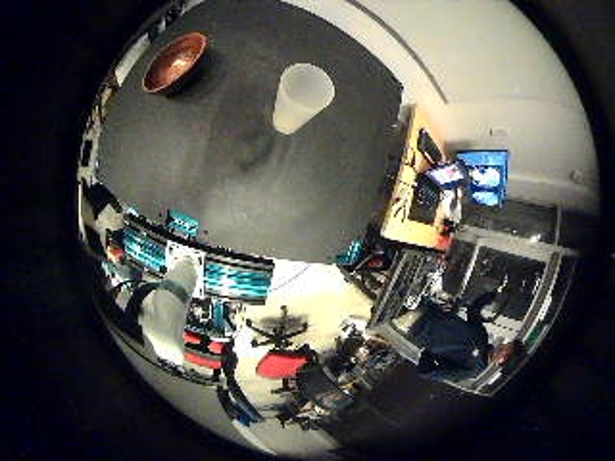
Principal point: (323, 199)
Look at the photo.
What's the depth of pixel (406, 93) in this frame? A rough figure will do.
0.67 m
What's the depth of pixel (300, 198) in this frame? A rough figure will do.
0.39 m
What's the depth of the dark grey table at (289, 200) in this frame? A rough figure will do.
0.37 m
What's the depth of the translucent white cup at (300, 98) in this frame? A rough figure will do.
0.21 m
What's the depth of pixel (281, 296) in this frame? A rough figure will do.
1.21 m
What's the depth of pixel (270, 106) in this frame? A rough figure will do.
0.33 m
